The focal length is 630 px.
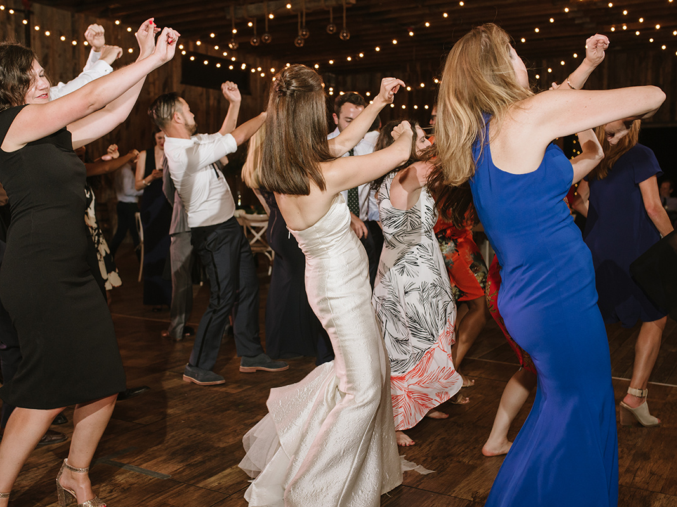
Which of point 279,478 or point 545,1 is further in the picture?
point 545,1

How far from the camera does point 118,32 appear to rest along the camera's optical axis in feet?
32.0

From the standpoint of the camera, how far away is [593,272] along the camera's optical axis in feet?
5.54

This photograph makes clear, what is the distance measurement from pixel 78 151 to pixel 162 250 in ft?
6.73

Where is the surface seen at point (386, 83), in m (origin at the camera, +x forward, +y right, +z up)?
(2.30, 0.18, 0.62)

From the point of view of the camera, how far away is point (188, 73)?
1101cm

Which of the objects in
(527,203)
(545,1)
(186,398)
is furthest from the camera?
(545,1)

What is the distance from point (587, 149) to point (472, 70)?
56cm

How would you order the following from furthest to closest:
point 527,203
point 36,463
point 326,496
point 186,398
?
1. point 186,398
2. point 36,463
3. point 326,496
4. point 527,203

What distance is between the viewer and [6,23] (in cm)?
835

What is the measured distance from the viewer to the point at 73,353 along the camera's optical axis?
1964 millimetres

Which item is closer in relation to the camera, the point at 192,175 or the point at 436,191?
the point at 436,191

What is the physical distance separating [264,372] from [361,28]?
7282 mm

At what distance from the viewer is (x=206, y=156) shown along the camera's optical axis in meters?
3.61

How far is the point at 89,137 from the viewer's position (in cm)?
223

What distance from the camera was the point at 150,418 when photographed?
10.2ft

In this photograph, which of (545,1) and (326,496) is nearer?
(326,496)

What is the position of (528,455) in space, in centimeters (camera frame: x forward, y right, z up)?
(169, 51, -54)

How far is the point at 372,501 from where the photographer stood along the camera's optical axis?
207 centimetres

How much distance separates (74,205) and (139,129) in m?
9.01

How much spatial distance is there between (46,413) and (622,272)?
101 inches

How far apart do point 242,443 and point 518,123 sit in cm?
189

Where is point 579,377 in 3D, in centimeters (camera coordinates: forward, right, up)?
(166, 63, -33)
